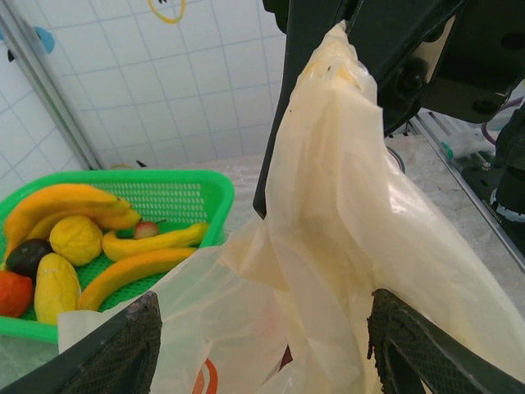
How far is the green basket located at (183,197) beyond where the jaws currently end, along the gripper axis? About 0.364 metres.
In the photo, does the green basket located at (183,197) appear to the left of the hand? Yes.
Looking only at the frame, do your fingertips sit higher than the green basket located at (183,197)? No.
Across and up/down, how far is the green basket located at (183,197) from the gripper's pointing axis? Left: 0.122 metres and down: 0.150 metres.
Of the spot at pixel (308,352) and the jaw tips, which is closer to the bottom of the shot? The spot at pixel (308,352).
